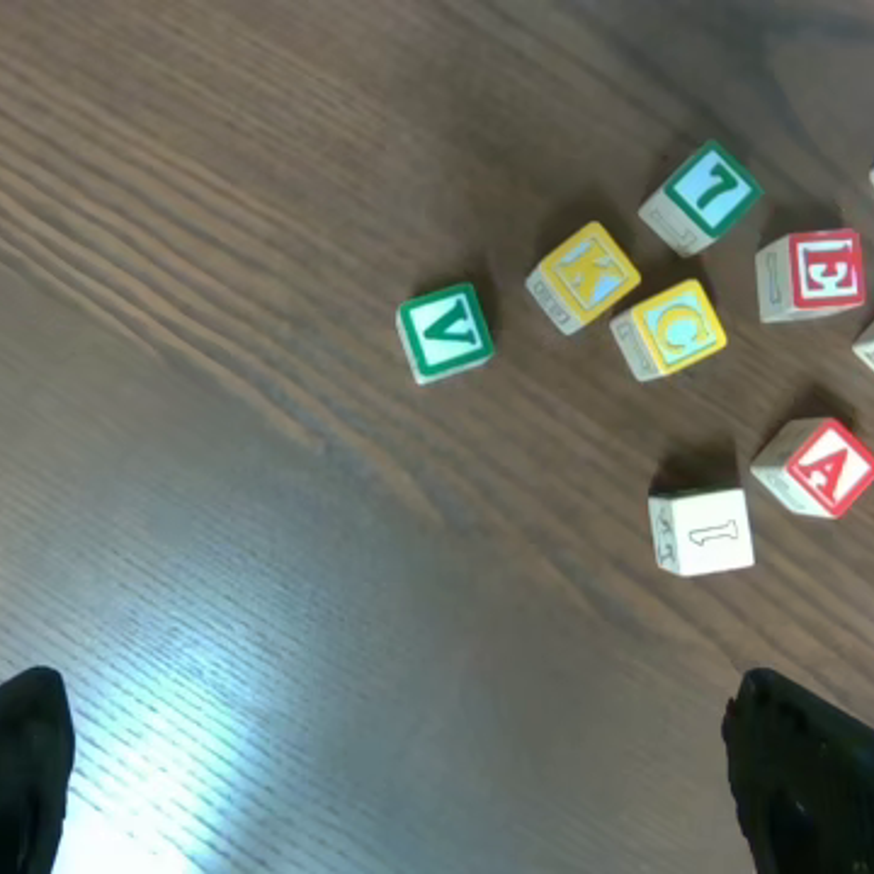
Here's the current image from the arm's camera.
[INFO] the red-lettered block at x=814, y=464 camera range: 30.6 centimeters
[INFO] L/R of the yellow-faced cube at x=583, y=277 w.r.t. gripper: right
[INFO] the yellow-faced cube at x=583, y=277 forward distance from tips along the gripper's pointing direction: 23.2 centimeters
[INFO] the red-lettered block at x=814, y=464 left-right offset from the gripper axis: right: 16.5 centimeters
